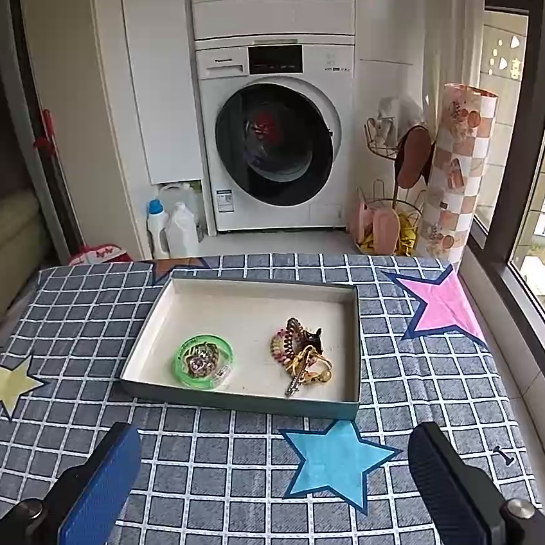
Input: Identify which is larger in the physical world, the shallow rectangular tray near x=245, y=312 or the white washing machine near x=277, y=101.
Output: The white washing machine
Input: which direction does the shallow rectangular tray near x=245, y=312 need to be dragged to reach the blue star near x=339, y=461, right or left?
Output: Right
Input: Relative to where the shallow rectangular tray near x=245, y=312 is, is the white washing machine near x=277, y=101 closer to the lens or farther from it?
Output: Farther
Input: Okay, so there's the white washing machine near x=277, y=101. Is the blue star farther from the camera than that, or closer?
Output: Closer
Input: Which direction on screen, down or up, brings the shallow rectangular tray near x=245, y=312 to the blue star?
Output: Down
